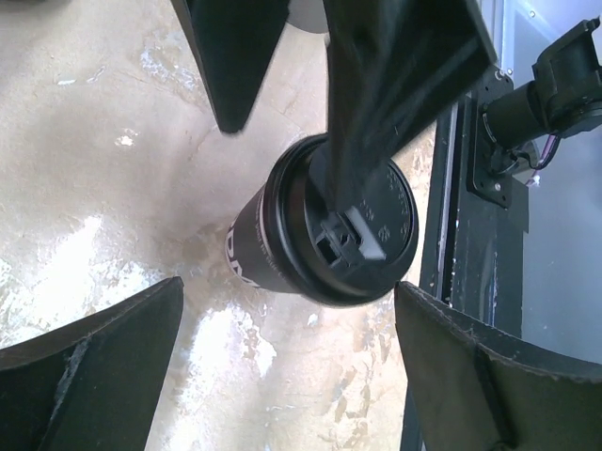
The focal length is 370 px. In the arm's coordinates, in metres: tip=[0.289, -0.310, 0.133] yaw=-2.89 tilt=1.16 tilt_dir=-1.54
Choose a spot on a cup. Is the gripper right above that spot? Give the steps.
Cup: pixel (281, 245)
Spot straight below the gripper: (214, 305)
Gap right in the picture ≈ 0.000 m
Gap up in the picture ≈ 0.019 m
Picture right, in the arm's axes = (cos(yaw), sin(yaw)) = (cos(-2.89), sin(-2.89)) = (-0.969, -0.249)
Picture up, in the arm's axes = (-sin(yaw), cos(yaw)) = (0.249, -0.969)
Move = gap right * picture right + gap up * picture up = 0.000 * (-0.969, -0.249) + 0.019 * (0.249, -0.969) = (0.005, -0.018) m
Target = tip + move = (0.289, -0.310) + (0.005, -0.018) = (0.294, -0.328) m
Distance to move = sqrt(0.005^2 + (-0.018)^2) = 0.019 m
Lined up (within 0.02 m)? 0.019 < 0.02, so yes
